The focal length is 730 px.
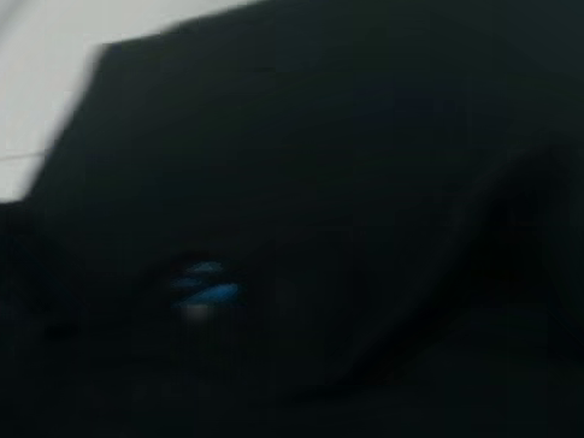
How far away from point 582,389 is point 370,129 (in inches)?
8.10

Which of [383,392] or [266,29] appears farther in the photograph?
[266,29]

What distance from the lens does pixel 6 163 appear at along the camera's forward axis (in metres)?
0.69

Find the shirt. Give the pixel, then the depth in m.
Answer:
(372, 280), 0.364 m

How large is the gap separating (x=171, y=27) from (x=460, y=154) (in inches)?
15.07

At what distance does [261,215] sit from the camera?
44.0cm

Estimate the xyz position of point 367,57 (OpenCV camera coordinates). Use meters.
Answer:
(0.050, -0.107, 0.480)

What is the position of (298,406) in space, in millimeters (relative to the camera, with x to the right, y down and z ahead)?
(3, 88, 344)

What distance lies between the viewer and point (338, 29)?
1.699ft

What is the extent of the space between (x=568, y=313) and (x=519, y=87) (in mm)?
142

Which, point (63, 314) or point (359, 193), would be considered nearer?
point (359, 193)

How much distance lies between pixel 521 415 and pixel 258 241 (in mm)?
190

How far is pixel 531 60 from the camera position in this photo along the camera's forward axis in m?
0.40

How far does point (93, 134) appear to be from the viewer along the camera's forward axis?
24.54 inches

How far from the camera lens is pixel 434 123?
0.41m

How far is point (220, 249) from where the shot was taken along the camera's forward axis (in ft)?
1.45

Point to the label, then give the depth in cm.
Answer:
[201, 288], 43.0 cm

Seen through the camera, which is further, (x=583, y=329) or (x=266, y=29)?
(x=266, y=29)

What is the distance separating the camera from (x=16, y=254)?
0.53 meters
